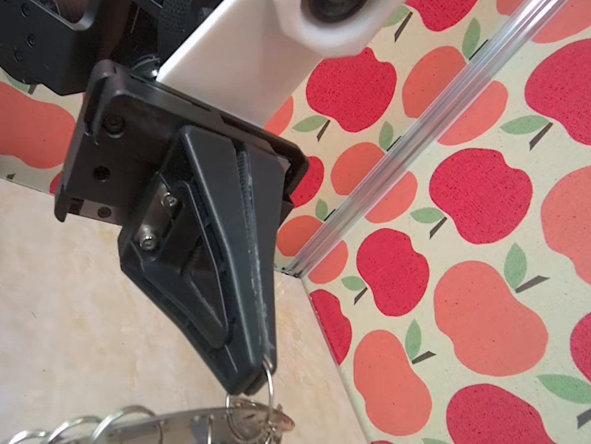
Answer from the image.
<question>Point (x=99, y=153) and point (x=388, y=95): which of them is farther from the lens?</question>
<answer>point (x=388, y=95)</answer>
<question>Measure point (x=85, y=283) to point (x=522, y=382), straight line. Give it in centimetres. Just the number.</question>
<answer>66.9</answer>
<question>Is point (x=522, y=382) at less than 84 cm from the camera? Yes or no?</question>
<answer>Yes.</answer>
